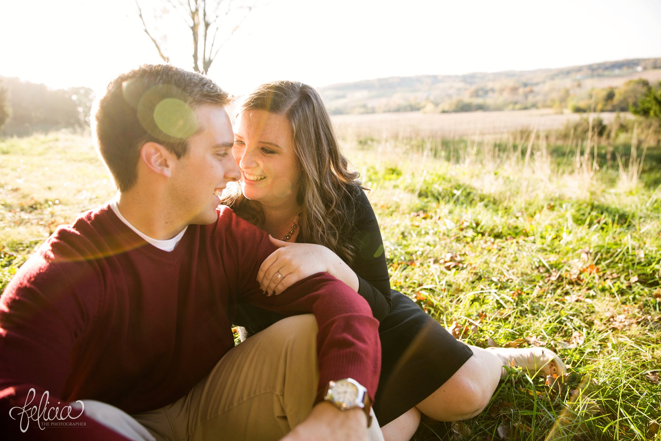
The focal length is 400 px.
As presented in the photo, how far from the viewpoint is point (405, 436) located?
2230 mm

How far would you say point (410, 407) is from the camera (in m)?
2.17

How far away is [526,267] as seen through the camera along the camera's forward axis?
4035 millimetres

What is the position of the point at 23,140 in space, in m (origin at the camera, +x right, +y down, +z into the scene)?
(-12.06, -3.14, 15.55)

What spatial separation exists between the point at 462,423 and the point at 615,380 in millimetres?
1103

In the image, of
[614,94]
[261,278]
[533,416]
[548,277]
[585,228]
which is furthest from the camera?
[614,94]

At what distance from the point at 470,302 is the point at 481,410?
50.1 inches

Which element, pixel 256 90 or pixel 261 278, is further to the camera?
pixel 256 90

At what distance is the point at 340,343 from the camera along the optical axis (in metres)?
1.43

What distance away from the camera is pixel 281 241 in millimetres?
2158

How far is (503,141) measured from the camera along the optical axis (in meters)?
14.1

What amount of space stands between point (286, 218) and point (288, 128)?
61 centimetres

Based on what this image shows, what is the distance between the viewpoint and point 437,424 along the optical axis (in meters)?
2.42

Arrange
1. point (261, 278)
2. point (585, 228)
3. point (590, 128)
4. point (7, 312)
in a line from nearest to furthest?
point (7, 312)
point (261, 278)
point (585, 228)
point (590, 128)

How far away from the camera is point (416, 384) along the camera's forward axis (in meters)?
2.20

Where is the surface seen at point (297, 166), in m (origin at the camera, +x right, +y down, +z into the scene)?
(-0.21, -0.34, 2.49)

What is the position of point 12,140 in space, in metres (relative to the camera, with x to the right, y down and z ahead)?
(-12.25, -3.10, 15.27)

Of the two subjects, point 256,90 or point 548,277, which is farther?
point 548,277

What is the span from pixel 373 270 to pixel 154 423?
136 centimetres

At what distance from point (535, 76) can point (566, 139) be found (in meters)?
28.5

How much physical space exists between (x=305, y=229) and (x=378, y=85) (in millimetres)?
43348

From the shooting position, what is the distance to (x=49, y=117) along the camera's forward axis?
2503 cm
